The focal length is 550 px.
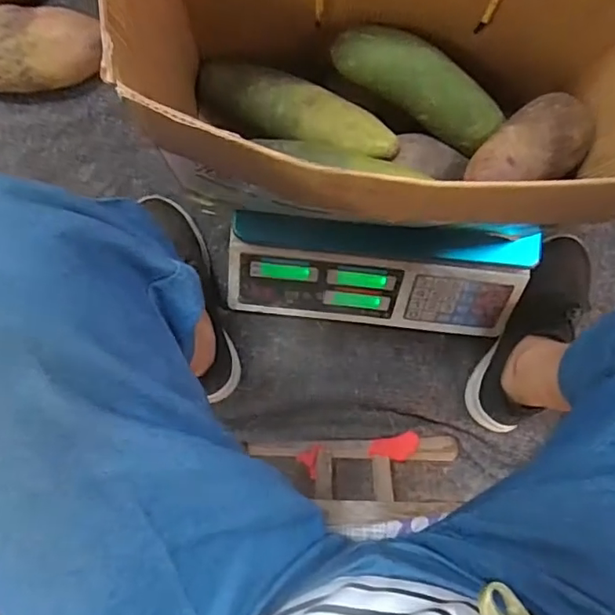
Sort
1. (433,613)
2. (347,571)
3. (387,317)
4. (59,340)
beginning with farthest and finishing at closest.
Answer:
(387,317) → (347,571) → (433,613) → (59,340)

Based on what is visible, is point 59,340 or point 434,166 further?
point 434,166

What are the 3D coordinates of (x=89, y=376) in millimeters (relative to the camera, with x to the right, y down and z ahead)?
(-88, 28, 220)

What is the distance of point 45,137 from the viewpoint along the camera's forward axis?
66.4 centimetres

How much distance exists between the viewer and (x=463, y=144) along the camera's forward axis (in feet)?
1.580

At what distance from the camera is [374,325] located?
0.673 meters

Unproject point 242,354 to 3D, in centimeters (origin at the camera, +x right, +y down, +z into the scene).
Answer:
(-7.9, 5.8, 66.5)

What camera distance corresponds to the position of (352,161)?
1.396 ft

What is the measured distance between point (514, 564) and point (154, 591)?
0.741 feet

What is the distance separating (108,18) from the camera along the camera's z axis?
0.304 metres

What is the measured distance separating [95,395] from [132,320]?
0.043 meters

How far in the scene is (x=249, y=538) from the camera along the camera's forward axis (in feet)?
1.050

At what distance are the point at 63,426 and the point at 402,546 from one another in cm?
26.8

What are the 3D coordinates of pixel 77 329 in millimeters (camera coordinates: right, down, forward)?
(-91, 9, 216)

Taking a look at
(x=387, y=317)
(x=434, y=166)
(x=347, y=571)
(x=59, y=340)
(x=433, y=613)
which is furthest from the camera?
(x=387, y=317)

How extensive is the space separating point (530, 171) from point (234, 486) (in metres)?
0.326

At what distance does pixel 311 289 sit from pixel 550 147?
291 millimetres

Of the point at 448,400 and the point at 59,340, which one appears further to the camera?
the point at 448,400

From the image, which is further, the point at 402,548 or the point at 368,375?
the point at 368,375

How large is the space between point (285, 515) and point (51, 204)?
233mm

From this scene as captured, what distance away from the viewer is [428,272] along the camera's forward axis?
0.602 metres

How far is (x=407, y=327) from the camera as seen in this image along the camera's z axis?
0.661 m

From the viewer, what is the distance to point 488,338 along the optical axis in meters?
0.656
